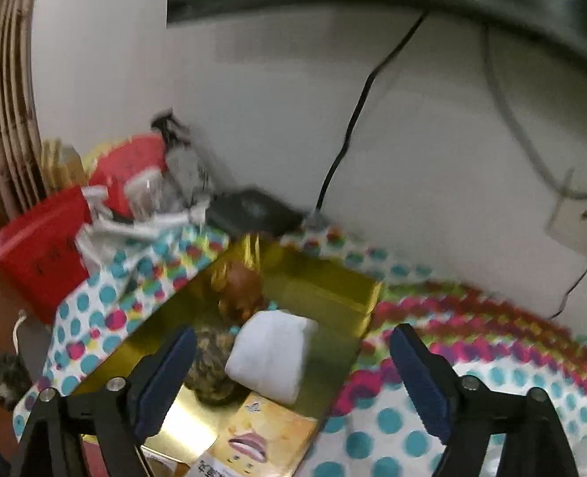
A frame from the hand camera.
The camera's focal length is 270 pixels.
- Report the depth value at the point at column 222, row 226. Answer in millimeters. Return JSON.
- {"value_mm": 360}
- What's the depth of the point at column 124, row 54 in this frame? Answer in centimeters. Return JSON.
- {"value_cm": 44.5}
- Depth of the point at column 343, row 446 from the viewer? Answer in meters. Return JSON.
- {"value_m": 0.161}
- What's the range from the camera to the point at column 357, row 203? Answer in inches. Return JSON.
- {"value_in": 14.2}
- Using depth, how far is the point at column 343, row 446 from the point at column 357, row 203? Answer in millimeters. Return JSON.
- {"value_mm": 291}
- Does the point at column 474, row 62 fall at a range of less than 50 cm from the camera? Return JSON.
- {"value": true}
